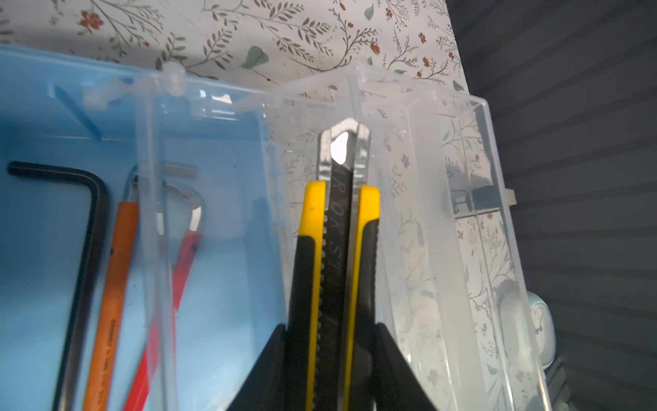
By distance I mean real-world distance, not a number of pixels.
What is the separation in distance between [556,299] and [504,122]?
0.319 meters

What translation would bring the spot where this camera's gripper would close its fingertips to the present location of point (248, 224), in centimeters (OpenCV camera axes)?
(-6.8, -3.6, 10.3)

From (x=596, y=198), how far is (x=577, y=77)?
0.177 m

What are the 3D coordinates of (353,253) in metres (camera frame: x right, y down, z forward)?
(0.009, 0.016, 0.083)

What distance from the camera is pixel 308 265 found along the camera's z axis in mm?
80

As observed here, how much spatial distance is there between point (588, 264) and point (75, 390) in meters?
0.626

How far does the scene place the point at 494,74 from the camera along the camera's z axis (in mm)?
445

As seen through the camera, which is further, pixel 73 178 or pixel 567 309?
pixel 567 309

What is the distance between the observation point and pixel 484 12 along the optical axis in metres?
0.444

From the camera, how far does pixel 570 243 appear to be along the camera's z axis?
1.281 ft

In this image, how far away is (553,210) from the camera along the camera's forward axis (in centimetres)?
40.3

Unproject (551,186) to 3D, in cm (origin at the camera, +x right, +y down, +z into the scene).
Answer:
(38.7, -3.2, 39.9)

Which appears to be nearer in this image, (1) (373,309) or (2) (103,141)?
(1) (373,309)

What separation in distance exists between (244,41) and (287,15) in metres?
0.066

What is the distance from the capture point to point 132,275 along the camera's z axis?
0.157 metres

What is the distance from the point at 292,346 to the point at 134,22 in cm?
25.1

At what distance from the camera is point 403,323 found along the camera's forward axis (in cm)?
26.5

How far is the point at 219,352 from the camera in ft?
0.570

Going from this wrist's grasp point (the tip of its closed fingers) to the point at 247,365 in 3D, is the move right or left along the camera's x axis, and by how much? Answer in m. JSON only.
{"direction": "left", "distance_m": 0.063}

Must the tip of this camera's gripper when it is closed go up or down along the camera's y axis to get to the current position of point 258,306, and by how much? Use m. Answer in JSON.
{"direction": "down", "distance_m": 0.027}

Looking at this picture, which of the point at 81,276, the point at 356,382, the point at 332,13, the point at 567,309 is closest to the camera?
the point at 356,382

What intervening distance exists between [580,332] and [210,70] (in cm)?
66.1

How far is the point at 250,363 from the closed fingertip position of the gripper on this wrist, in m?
0.127

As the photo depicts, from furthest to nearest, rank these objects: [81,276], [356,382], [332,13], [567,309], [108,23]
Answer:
[567,309]
[332,13]
[108,23]
[81,276]
[356,382]

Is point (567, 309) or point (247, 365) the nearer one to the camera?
point (247, 365)

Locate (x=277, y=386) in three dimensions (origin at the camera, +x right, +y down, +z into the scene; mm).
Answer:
(-16, 53, 73)

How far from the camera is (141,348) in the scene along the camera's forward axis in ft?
0.502
